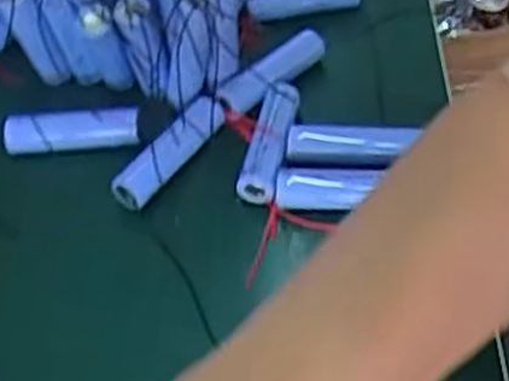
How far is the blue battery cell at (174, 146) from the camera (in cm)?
43.9
